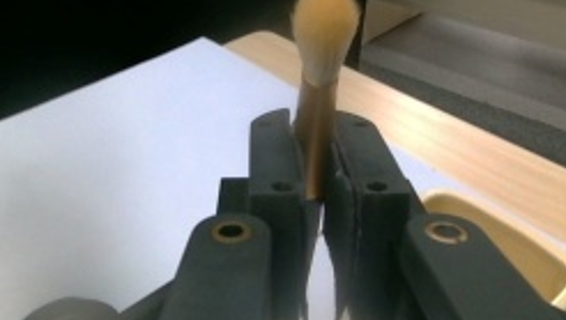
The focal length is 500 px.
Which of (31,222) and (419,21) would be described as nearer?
(31,222)

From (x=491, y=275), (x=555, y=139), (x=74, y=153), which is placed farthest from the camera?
(x=555, y=139)

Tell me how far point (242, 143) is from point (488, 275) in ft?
1.430

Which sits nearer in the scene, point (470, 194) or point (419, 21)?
point (470, 194)

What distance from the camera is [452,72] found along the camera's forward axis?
1.817 metres

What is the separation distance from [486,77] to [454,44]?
0.850 feet

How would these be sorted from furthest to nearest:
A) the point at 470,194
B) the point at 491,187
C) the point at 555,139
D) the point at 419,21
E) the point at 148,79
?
1. the point at 419,21
2. the point at 555,139
3. the point at 148,79
4. the point at 491,187
5. the point at 470,194

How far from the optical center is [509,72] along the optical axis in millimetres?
1774

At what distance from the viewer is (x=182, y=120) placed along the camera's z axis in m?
0.533

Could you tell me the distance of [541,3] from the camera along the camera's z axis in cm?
137.3

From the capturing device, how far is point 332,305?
0.348 metres

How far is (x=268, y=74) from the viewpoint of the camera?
59.4 centimetres

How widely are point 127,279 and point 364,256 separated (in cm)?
33.0

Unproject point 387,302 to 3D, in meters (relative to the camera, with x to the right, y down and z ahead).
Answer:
(0.017, 0.023, 0.085)

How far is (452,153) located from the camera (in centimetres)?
49.1

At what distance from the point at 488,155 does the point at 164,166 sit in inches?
12.18

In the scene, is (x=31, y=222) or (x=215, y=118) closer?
(x=31, y=222)

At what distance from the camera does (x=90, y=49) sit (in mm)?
954

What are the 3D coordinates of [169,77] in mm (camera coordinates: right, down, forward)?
(-141, -103, 609)

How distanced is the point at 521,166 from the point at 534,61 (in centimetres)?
155.6

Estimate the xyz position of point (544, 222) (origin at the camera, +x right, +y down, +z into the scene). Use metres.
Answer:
(0.211, 0.050, 0.417)

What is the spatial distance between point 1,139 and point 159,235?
0.850ft

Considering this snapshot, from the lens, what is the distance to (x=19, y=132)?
0.544 meters
